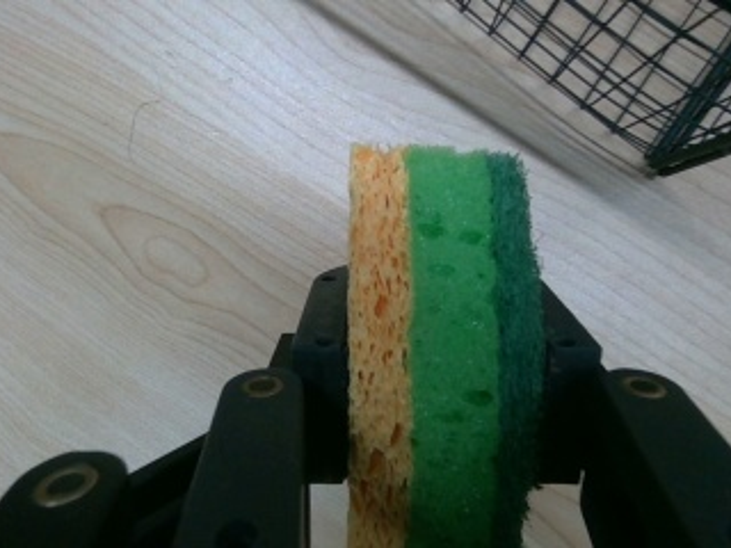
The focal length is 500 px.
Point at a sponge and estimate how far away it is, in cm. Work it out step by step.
Pixel: (442, 291)
Edge pixels: (350, 347), (542, 347)
Size in the image = 542 - 350 = 192 px
Physical size ~ 2.8 cm
Distance = focal length * physical size / size in the image = 500 * 2.8 / 192 = 7.3 cm
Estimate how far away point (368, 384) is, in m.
0.072
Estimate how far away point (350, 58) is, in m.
0.170
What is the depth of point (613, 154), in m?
0.166
